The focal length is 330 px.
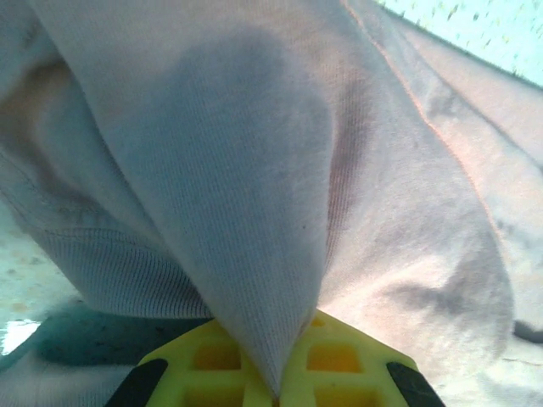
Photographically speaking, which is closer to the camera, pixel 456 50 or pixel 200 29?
pixel 200 29

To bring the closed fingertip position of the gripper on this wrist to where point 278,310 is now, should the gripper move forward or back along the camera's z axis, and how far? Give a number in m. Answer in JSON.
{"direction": "back", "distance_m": 0.026}

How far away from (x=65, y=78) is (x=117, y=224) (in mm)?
41

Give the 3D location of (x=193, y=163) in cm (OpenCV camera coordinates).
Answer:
(-1.7, -0.9, 7.3)

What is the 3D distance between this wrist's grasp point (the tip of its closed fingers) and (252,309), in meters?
0.030

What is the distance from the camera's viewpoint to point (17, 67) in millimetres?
83

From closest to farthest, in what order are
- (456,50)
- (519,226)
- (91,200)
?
1. (91,200)
2. (456,50)
3. (519,226)

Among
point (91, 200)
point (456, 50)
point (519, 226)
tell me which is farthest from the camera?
point (519, 226)

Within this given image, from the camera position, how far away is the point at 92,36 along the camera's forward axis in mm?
79

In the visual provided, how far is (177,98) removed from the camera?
0.077 m

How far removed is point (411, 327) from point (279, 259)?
11.1 centimetres

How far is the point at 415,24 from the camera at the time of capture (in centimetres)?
14.0

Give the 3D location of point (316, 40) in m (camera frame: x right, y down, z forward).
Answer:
(0.014, -0.051, 0.104)

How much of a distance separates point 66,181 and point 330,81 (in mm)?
83

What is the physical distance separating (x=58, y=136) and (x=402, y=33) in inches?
5.29

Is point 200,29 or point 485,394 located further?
point 485,394

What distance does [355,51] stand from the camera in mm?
109

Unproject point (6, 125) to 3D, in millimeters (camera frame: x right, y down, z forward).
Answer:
(-70, -20, 86)

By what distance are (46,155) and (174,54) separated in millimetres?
45

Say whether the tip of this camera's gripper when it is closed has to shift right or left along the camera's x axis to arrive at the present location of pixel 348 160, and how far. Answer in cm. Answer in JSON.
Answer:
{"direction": "right", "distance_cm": 2.4}

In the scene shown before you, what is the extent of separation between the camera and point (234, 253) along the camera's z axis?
6.8cm

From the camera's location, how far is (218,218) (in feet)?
0.230

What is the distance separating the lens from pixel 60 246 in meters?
0.091

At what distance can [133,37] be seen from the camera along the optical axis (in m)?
0.080

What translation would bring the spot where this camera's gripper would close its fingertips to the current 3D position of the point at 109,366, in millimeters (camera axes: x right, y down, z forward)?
(-58, 23, 22)

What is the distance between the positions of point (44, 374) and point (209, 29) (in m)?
0.118

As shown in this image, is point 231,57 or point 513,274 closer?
point 231,57
